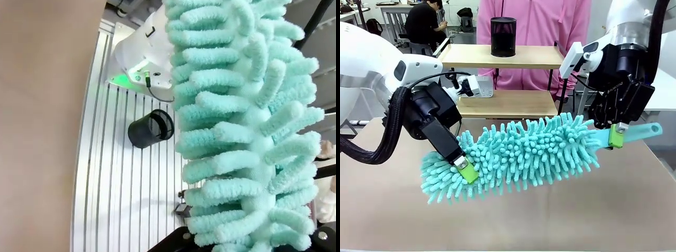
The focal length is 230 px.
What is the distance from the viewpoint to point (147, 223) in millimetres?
488

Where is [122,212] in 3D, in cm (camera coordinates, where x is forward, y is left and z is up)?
(44.5, 9.4, -17.9)

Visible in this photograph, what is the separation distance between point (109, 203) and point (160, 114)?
8.24 inches

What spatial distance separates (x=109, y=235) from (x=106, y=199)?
0.240 ft

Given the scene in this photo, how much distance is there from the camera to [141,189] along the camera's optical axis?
0.495 meters

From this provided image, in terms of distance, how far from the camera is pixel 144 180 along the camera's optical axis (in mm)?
506

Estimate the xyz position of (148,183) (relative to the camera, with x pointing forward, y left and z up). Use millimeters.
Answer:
(513, 44, -132)

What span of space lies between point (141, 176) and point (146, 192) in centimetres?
4.1

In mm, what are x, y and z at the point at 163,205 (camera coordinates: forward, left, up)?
(537, 9, -195)

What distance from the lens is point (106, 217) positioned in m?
0.415

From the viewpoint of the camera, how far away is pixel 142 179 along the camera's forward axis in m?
0.502

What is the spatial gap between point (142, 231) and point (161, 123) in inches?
9.62

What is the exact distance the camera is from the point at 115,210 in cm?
43.3

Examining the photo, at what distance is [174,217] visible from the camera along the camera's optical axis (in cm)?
55.7

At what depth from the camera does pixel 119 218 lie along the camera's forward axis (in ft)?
1.432

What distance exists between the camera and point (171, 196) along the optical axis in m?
0.562
